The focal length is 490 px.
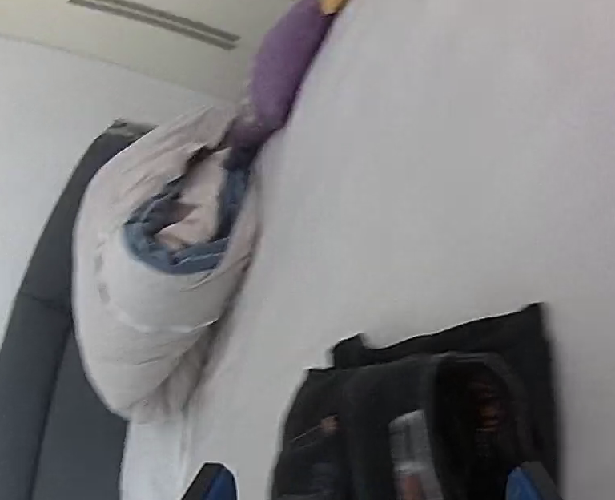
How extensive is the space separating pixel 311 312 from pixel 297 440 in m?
0.212

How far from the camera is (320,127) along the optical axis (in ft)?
2.273

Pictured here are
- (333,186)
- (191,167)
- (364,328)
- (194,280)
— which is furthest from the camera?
(191,167)

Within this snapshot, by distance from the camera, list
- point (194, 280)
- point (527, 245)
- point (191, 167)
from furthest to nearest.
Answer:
1. point (191, 167)
2. point (194, 280)
3. point (527, 245)

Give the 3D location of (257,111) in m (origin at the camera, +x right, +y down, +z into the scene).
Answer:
(-0.112, -0.300, 1.034)

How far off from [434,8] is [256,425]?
1.632 feet

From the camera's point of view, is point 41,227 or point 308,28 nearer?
point 308,28

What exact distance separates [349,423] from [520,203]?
0.138 m

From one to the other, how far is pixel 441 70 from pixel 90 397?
4.632 feet

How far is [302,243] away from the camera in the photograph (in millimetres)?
587

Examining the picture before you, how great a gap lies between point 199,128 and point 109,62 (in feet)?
5.480

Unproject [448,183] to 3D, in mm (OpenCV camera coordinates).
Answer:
(89, -44, 308)

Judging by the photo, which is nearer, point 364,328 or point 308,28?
point 364,328

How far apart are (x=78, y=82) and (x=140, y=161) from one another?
1647 mm

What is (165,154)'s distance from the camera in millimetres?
1045

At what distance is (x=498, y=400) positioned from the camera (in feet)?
0.539

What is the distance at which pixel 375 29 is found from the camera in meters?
0.616

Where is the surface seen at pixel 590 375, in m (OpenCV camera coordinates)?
(0.104, 0.043, 0.155)

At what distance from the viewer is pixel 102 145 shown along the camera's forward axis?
1.959 m

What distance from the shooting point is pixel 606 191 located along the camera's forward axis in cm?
17.5

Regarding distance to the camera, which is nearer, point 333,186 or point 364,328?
point 364,328

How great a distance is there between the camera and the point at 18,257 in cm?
169.7

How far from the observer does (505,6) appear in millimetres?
306
